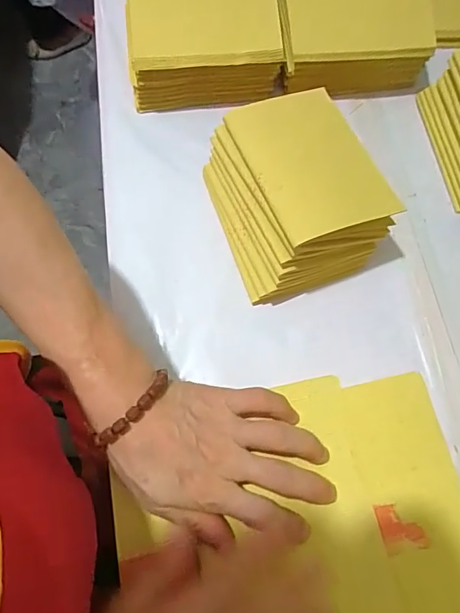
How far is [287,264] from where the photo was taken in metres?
0.428

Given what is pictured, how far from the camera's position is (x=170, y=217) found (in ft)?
1.739

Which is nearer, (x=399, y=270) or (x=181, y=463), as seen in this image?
(x=181, y=463)

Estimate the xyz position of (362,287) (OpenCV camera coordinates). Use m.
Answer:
(0.138, -0.021, 0.490)

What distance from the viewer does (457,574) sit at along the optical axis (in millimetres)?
305

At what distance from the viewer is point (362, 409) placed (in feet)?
1.108

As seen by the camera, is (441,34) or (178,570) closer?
(178,570)

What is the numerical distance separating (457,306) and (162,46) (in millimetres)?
454

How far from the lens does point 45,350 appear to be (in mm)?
287

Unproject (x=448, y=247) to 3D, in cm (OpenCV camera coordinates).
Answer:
(24.1, -6.5, 52.0)

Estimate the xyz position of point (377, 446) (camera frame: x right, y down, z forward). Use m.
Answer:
(0.101, 0.095, 0.331)

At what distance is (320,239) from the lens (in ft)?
1.308

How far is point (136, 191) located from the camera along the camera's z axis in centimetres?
54.8

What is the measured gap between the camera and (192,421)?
0.992ft

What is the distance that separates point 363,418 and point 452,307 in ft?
0.798

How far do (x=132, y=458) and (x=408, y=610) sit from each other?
0.612ft

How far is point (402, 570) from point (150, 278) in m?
0.347

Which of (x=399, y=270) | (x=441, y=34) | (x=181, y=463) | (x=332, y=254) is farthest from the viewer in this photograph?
(x=441, y=34)

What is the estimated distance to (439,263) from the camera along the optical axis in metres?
0.521

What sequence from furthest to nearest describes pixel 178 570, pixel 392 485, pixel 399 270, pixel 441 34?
1. pixel 441 34
2. pixel 399 270
3. pixel 392 485
4. pixel 178 570

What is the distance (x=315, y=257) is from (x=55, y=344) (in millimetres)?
250

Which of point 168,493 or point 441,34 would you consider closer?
point 168,493

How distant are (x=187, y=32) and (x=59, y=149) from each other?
1.245m
